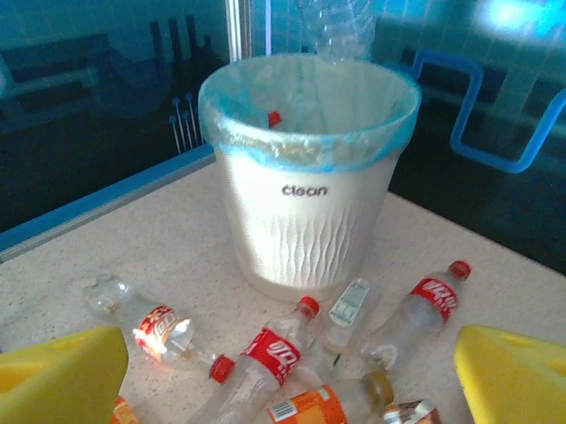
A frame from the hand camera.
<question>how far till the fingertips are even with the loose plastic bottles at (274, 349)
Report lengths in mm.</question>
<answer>about 234 millimeters</answer>
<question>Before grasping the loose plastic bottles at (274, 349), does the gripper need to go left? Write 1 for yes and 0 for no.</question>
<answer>1</answer>
